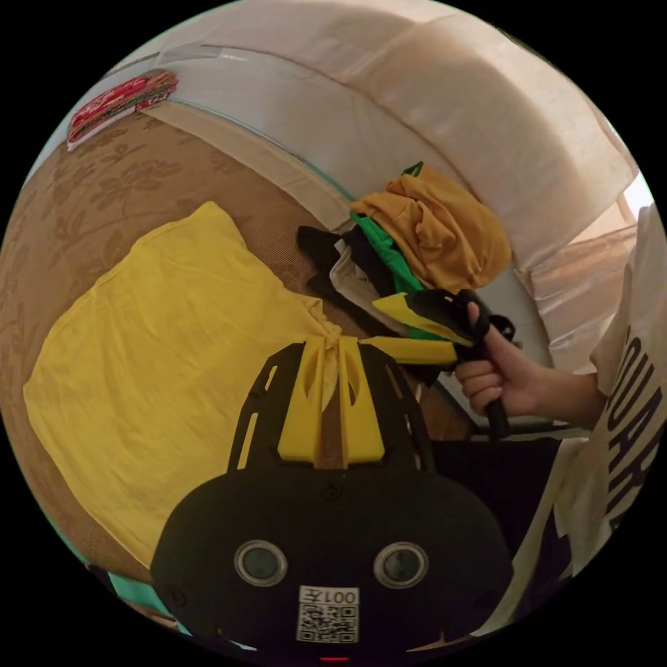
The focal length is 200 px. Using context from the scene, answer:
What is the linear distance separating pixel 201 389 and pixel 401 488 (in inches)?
9.86

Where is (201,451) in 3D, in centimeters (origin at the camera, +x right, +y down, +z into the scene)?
(-17.1, 14.1, 18.9)

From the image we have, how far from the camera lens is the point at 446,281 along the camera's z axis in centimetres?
31.9

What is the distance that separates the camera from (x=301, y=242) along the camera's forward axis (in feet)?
1.040

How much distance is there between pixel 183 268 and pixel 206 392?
182 millimetres

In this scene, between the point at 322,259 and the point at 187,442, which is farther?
the point at 322,259

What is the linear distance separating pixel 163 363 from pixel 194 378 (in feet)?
0.156

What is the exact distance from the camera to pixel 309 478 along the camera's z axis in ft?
0.161

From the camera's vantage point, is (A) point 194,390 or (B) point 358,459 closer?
(B) point 358,459

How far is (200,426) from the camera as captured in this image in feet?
0.644

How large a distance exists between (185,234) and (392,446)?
1.219ft

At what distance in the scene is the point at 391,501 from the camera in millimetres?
43

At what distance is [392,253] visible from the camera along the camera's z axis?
0.289 meters

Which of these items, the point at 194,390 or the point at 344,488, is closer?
the point at 344,488

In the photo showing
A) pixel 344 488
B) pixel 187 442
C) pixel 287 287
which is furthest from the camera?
pixel 287 287

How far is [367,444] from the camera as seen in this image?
0.214ft

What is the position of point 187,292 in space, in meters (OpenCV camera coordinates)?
(-0.206, -0.065, 0.221)

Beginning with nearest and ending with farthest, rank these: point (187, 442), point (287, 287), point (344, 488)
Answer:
point (344, 488)
point (187, 442)
point (287, 287)

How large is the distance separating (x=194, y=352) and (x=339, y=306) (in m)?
0.232

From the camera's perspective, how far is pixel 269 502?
0.042 metres

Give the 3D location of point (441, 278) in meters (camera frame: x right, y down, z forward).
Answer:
(0.191, -0.112, 0.315)

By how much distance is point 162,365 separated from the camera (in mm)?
188

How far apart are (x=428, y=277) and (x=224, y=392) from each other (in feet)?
1.213
